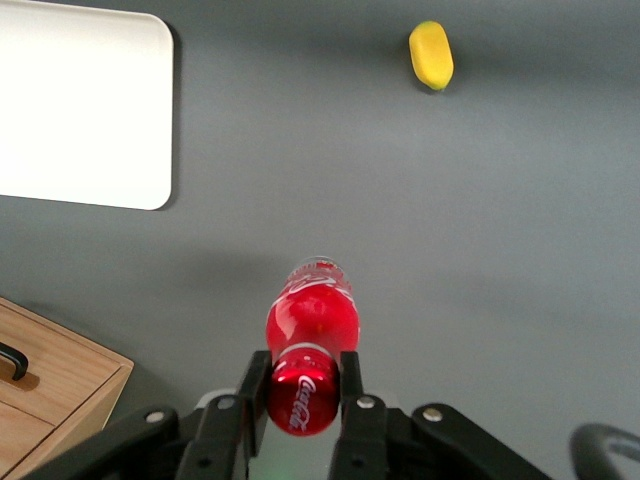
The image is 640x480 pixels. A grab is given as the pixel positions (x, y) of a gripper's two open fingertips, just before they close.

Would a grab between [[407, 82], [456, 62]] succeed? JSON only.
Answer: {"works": true}

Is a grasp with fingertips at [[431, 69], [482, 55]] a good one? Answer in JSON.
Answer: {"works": false, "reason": "finger_hits_object"}

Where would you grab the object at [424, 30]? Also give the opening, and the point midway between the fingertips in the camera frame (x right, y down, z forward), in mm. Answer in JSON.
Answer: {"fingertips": [[397, 59], [453, 39]], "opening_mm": 77, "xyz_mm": [134, -255, 510]}

